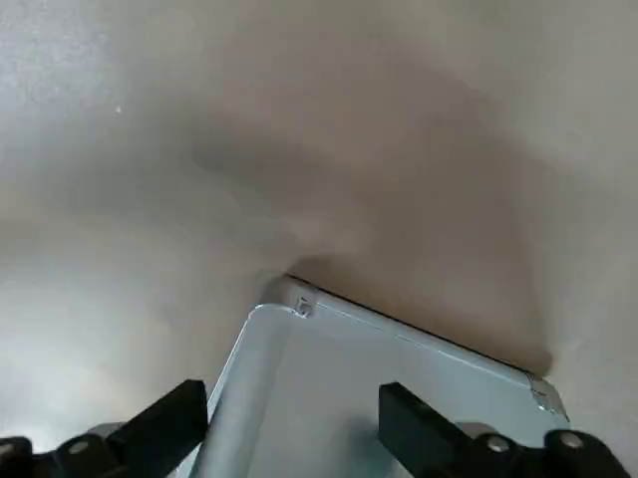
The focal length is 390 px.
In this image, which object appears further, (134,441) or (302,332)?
(302,332)

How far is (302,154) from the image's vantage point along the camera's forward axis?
14.5 centimetres

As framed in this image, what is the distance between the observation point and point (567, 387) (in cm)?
20.0

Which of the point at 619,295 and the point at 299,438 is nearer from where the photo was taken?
the point at 299,438

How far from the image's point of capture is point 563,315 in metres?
0.170

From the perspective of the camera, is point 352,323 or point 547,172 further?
point 352,323

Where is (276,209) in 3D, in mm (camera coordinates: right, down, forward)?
(-18, -13, 162)

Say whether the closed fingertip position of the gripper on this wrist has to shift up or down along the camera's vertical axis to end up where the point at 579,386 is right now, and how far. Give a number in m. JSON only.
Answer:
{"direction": "down", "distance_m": 0.021}

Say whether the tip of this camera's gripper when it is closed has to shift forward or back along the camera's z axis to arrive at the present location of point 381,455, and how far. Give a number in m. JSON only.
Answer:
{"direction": "back", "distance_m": 0.024}

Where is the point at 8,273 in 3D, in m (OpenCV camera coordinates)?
(-0.180, 0.019, 0.221)

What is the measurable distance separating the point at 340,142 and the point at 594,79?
0.080m

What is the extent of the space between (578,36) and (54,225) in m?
0.227

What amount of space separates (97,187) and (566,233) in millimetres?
196

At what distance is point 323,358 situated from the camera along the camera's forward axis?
147mm

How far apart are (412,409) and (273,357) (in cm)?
5.2

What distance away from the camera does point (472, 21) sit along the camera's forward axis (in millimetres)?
110

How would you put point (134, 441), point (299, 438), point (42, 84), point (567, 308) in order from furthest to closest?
point (567, 308) → point (42, 84) → point (299, 438) → point (134, 441)

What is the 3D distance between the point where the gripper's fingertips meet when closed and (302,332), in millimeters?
19

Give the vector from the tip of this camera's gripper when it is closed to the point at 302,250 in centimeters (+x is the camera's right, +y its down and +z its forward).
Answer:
(0.1, -5.0, 1.7)

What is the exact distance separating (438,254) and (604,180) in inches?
2.47

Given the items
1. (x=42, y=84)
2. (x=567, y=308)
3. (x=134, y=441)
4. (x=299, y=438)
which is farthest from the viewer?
(x=567, y=308)

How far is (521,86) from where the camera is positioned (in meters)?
0.118

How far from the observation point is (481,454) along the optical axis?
0.313 feet

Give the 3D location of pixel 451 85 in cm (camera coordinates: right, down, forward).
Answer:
(4.1, -4.9, 12.1)

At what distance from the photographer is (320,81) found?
12.7cm

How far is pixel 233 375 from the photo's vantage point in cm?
13.3

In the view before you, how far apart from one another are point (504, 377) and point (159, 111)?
18.8cm
